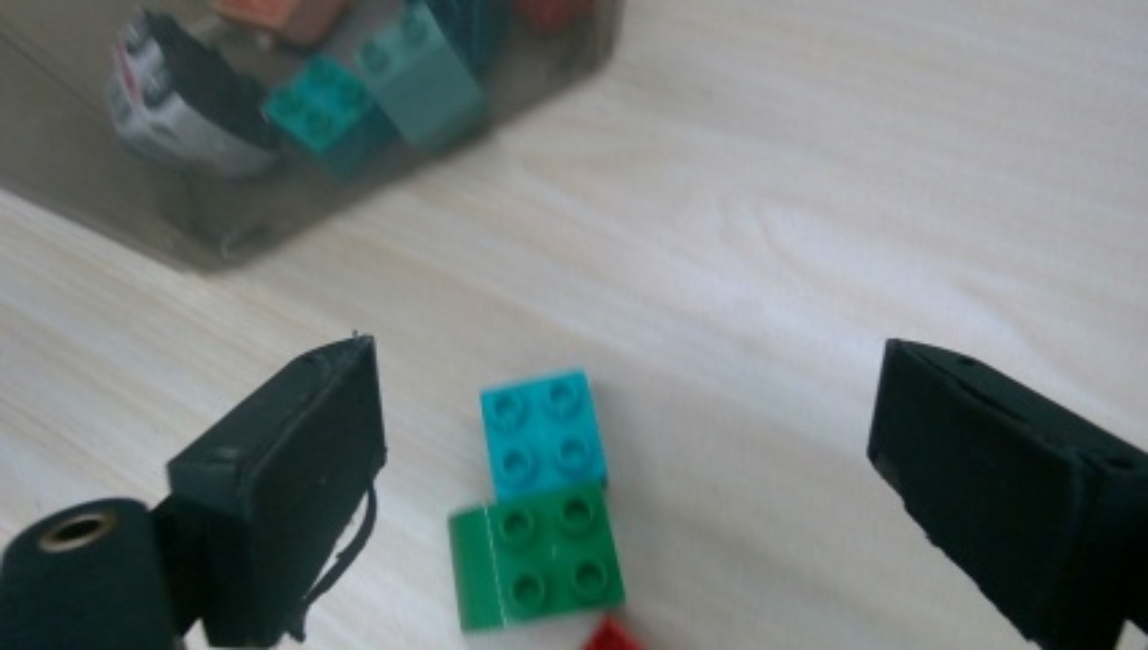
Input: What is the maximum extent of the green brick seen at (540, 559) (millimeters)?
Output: 43 millimeters end to end.
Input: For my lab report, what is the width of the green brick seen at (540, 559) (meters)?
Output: 0.030 meters, roughly.
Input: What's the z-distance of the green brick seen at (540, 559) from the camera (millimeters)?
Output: About 153 millimeters.
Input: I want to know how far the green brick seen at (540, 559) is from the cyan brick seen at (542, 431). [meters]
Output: Roughly 0.034 meters.
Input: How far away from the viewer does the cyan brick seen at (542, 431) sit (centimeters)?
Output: I'd say 16.6 centimeters.
